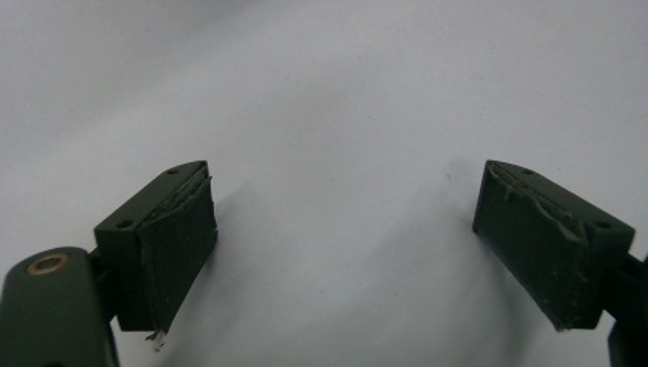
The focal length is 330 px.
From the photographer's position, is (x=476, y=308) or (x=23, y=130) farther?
(x=23, y=130)

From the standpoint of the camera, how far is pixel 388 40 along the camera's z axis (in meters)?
0.138

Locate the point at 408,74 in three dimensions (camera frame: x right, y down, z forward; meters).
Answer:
(0.033, -0.043, 0.130)

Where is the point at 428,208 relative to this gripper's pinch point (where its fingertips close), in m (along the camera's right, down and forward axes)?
(0.023, 0.006, -0.006)

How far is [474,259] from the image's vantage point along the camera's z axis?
0.098 m

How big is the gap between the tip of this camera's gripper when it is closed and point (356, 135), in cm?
2.0

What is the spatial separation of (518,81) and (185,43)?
13.5 cm

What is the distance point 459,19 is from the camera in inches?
5.65

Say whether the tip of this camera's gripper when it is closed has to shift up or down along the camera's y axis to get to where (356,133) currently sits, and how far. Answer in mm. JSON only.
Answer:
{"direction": "up", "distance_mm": 20}

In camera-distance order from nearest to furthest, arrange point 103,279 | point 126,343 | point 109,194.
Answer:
point 103,279, point 126,343, point 109,194

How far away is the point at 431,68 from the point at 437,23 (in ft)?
0.087

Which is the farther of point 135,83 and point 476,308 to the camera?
point 135,83

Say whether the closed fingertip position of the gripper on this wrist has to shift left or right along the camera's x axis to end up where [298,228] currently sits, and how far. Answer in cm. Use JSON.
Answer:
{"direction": "left", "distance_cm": 1.8}

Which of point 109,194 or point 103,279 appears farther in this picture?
point 109,194

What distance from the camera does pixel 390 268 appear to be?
97mm

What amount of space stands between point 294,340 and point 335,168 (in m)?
0.054

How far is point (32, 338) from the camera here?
0.153 feet

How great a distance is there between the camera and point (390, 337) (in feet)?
0.293

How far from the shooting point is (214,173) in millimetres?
111

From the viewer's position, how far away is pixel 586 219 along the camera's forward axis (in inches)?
2.42

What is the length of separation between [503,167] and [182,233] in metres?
0.079

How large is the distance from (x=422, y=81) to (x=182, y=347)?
12.0 cm

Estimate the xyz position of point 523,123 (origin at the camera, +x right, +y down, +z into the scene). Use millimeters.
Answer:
(72, -22, 120)

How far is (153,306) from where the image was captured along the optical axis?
0.064 m

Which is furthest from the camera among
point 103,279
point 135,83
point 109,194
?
point 135,83

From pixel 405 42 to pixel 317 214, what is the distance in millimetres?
84

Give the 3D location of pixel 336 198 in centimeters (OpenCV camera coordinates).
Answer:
(0.4, 0.5, 10.7)
